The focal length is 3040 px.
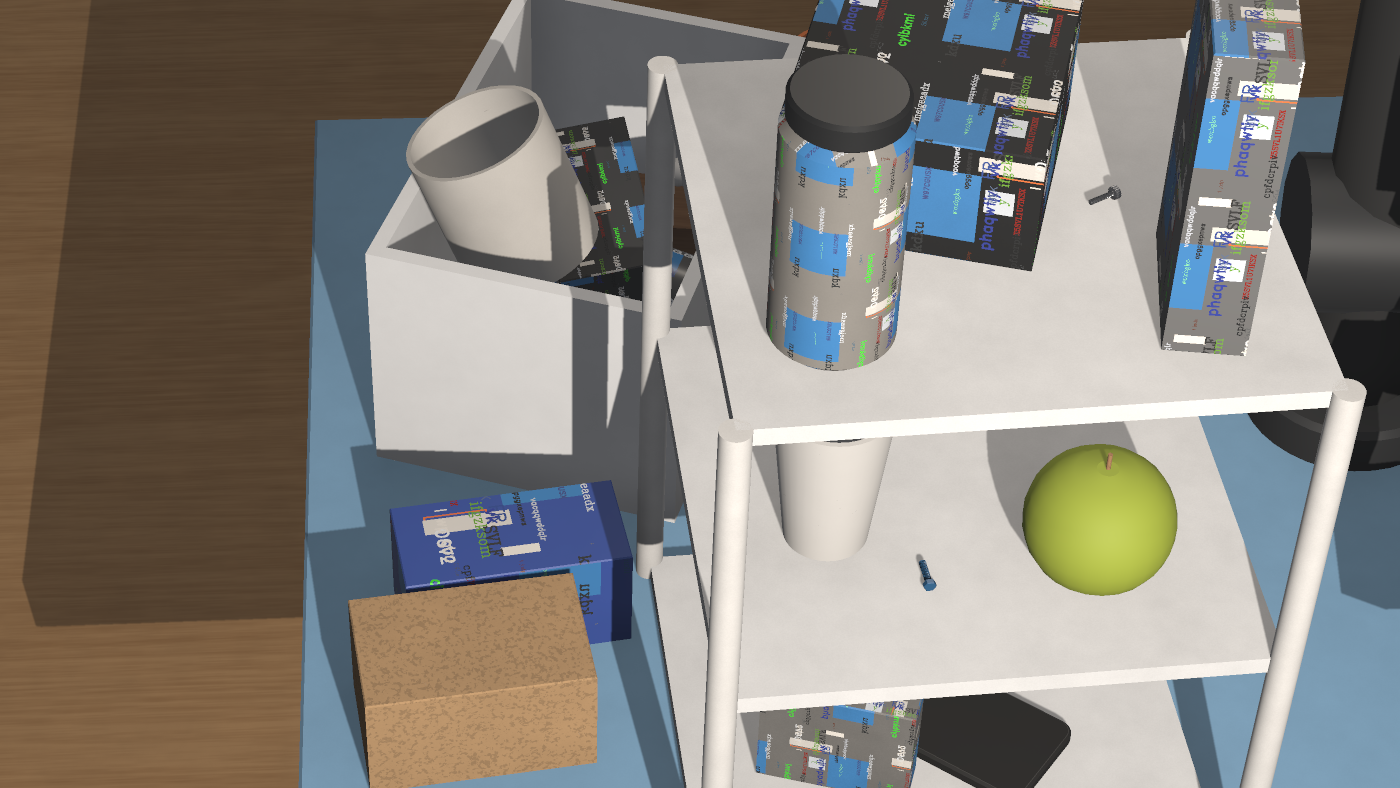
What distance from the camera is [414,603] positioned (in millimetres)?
1765

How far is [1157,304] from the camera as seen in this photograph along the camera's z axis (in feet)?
4.917

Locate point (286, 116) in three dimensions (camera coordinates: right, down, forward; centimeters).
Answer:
(-48.0, -32.2, 353.5)

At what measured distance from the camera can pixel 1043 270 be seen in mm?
1515

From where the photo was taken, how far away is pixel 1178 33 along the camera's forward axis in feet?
12.174

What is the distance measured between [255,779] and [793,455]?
1.349m

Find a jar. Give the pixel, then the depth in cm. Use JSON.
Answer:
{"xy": [840, 211], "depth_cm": 138.1}

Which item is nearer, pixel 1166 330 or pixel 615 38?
pixel 1166 330

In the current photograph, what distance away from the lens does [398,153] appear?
2.194 metres

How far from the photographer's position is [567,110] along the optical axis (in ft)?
6.921

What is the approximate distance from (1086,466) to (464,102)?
52.7cm

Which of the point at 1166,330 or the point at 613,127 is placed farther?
the point at 613,127

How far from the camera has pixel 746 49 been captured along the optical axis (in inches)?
80.00

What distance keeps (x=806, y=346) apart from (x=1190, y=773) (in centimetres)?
47.3

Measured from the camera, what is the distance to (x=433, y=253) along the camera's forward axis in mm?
1955

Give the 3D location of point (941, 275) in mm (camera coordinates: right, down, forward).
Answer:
(120, -59, 1510)

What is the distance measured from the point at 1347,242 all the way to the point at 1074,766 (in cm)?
37.4

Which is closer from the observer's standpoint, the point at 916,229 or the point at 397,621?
the point at 916,229
